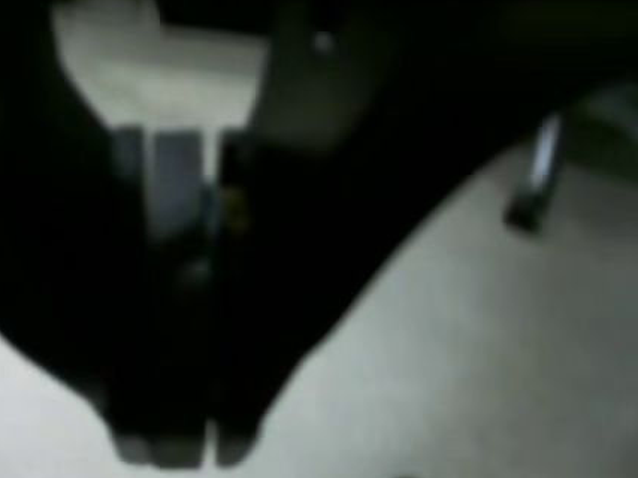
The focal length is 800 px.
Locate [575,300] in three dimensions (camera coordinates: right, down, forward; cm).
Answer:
(38.0, 9.9, 130.8)

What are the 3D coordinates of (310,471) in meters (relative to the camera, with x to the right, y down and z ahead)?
(-0.006, 0.248, 0.850)

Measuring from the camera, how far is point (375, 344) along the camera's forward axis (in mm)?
1074

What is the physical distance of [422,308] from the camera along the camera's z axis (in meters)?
1.177

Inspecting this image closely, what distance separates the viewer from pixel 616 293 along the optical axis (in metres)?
1.359

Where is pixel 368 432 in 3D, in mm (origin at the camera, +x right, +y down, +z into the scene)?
(59, 222, 928)

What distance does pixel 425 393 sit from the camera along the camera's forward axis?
1021 millimetres

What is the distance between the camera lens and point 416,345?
1100 millimetres

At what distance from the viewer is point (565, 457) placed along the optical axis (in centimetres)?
99.7

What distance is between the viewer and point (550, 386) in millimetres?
1109

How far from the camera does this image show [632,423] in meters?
1.093

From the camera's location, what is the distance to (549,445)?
1.010 m
